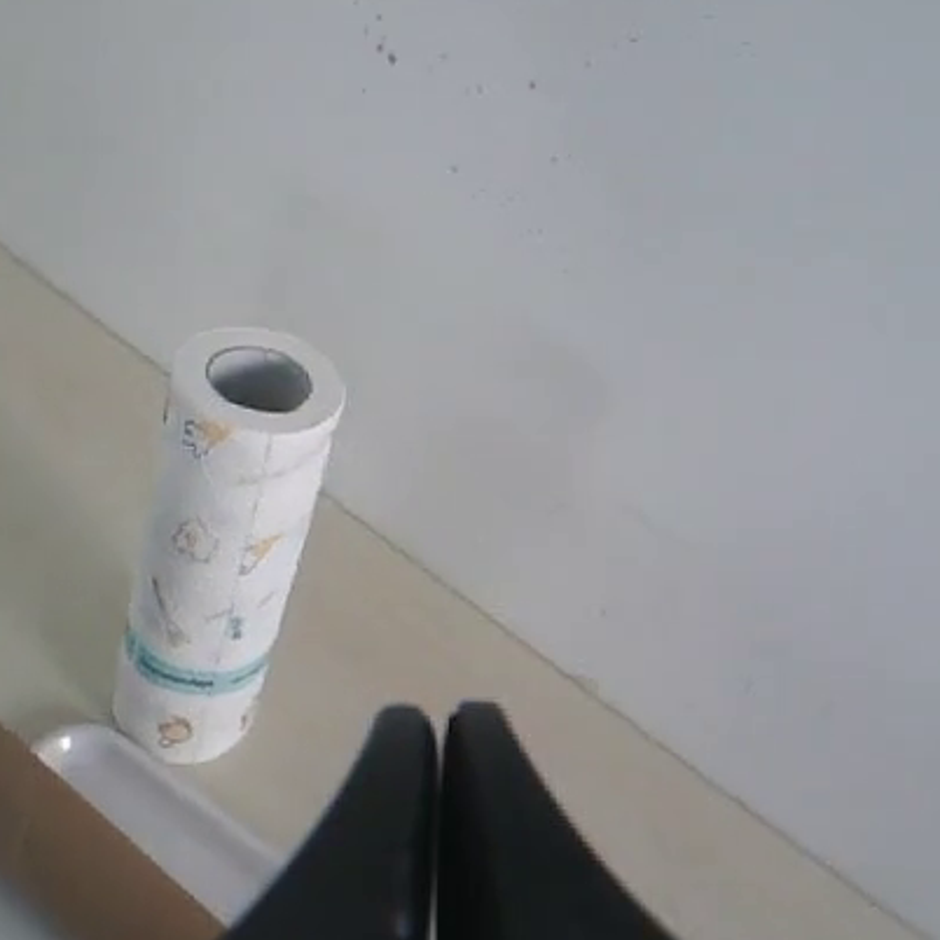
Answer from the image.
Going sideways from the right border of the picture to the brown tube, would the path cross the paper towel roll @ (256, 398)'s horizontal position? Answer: yes
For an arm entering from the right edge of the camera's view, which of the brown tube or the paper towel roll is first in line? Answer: the paper towel roll
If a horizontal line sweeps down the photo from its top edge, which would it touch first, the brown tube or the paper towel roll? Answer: the paper towel roll
